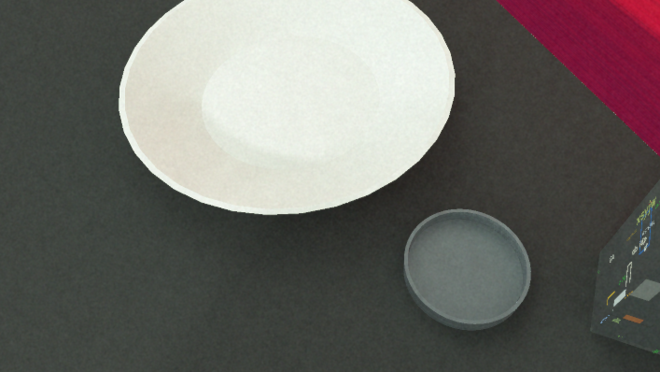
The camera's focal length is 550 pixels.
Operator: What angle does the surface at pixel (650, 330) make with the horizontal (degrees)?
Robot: 90 degrees
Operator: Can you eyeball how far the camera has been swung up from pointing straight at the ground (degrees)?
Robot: 33 degrees
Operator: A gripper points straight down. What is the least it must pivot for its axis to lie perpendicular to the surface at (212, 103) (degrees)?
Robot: 0 degrees
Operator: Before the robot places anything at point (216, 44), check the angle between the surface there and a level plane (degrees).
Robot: 25 degrees
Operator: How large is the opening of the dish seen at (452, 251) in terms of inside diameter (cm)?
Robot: 5.3 cm
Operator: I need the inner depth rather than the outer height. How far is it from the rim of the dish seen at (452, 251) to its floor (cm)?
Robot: 0.7 cm
